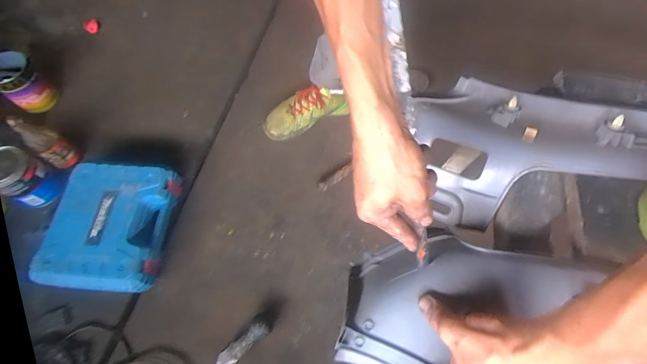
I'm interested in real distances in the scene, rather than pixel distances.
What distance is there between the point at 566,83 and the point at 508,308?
318 millimetres

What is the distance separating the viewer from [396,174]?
269 millimetres

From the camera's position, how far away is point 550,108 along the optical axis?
0.420 m

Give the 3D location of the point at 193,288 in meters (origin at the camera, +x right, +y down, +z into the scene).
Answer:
(-0.279, 0.230, 0.719)

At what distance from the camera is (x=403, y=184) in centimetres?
27.2

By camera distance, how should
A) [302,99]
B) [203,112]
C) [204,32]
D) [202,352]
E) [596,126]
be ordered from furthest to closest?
[204,32], [203,112], [302,99], [202,352], [596,126]

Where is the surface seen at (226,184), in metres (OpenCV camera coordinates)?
(-0.240, 0.007, 0.823)

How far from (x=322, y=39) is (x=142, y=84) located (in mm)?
659

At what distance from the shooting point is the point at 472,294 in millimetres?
336

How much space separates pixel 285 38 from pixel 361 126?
904 millimetres

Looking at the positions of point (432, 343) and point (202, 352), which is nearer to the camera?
point (432, 343)

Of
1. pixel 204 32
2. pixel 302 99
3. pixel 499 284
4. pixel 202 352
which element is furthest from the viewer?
pixel 204 32

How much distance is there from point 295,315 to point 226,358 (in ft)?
0.512

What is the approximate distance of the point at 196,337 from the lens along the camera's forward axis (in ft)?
2.249

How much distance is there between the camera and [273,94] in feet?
3.173

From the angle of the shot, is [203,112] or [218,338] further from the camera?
[203,112]

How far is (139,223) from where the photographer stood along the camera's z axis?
2.357 ft

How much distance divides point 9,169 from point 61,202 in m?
0.117

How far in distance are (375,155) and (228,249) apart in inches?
23.19

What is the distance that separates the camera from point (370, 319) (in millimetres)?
357

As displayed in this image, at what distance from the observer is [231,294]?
72.2 cm

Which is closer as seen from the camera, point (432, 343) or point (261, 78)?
point (432, 343)

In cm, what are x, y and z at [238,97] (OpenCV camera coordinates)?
(-24.1, -23.9, 94.4)
